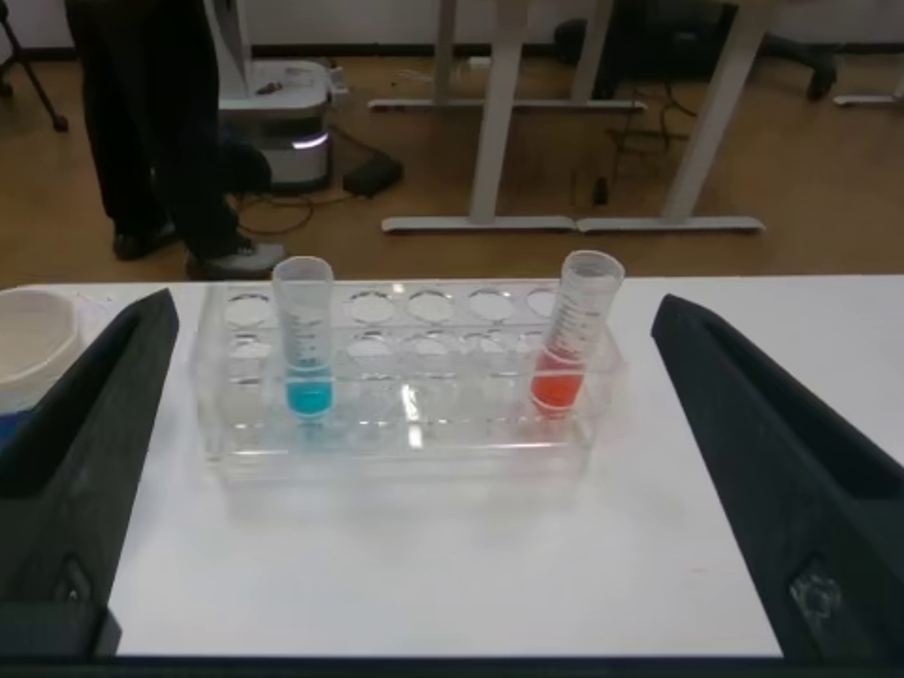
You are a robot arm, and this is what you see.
Does the blue-liquid tube at (306, 272) stretch wider than 0.39 inches?
Yes
